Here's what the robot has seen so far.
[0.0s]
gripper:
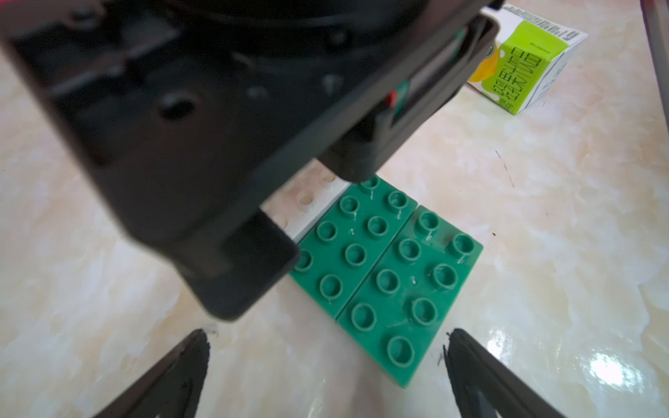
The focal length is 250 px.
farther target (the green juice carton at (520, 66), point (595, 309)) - the green juice carton at (520, 66)
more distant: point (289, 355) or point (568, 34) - point (568, 34)
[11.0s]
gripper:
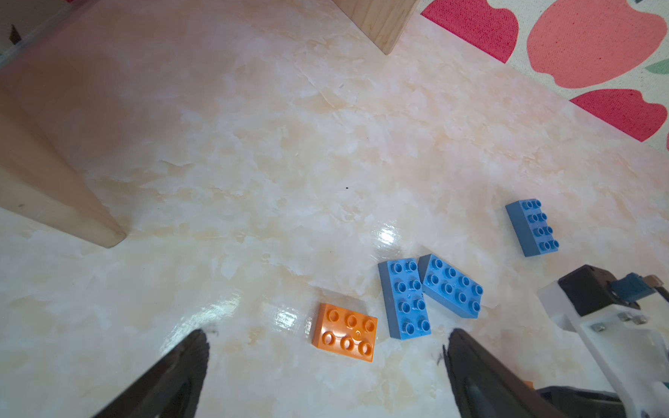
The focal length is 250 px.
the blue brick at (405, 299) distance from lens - 23.5 cm
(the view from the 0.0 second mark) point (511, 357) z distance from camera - 12.5 cm
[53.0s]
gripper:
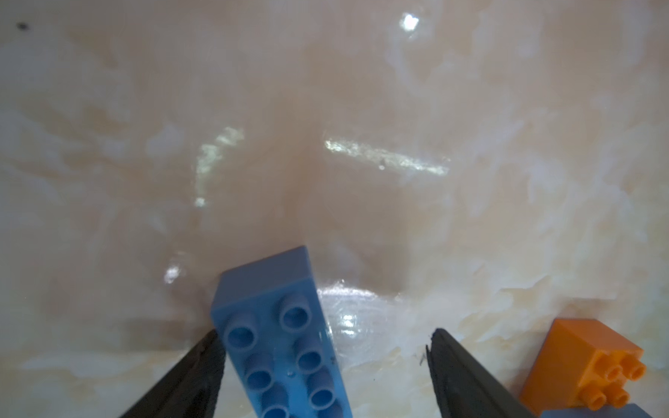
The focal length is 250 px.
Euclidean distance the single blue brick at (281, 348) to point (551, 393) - 14.7 cm
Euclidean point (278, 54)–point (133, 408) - 9.3 cm
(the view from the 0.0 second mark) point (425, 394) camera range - 12.0 cm
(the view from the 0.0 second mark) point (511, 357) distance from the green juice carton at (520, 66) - 17.0 cm
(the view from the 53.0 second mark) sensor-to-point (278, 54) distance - 7.3 cm
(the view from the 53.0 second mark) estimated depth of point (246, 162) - 8.1 cm
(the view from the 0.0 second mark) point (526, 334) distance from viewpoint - 12.9 cm
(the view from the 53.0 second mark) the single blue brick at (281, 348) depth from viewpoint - 8.0 cm
